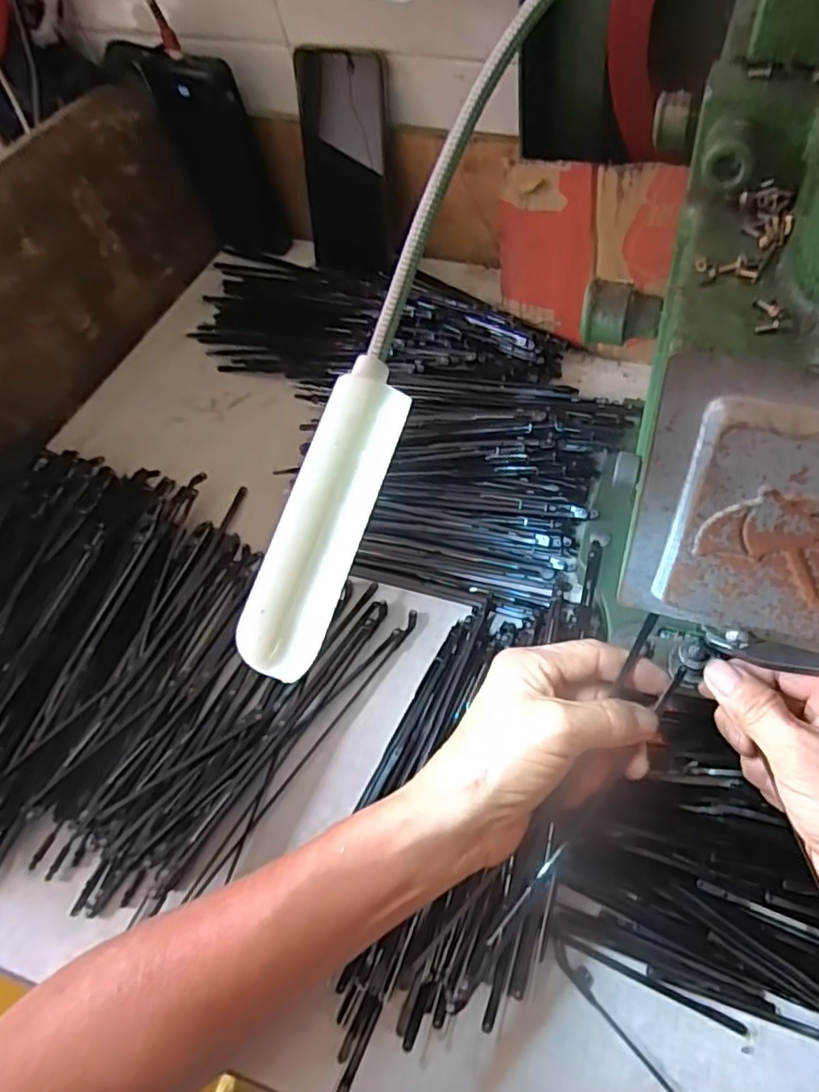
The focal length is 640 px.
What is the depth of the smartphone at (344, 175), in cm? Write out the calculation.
Edge pixels: (337, 48), (361, 276)
Real size parallel to the image plane ≈ 19.5 cm
Size in pixels = √((361 - 337)² + (276 - 48)²) = 229 px
Distance = focal length · real size / size in pixels = 640 · 19.5 / 229 = 54.5 cm
